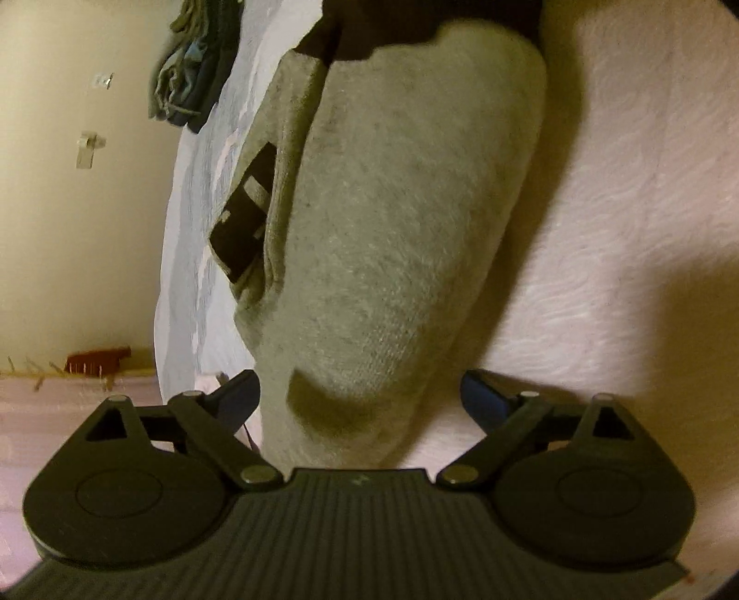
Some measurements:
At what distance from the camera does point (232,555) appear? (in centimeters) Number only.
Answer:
4.1
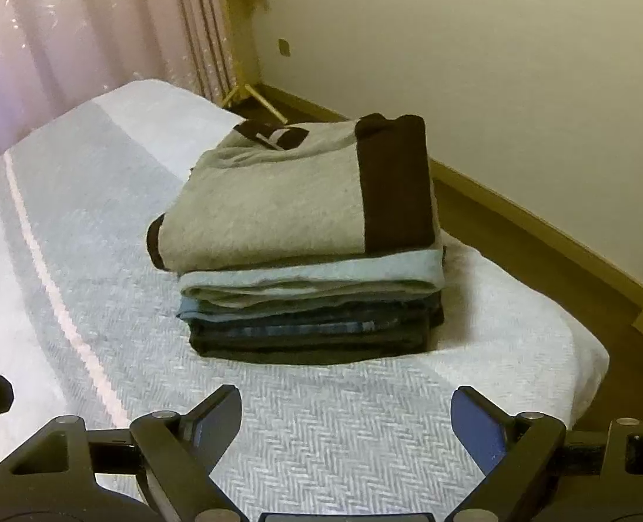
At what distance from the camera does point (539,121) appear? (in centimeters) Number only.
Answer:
116.1
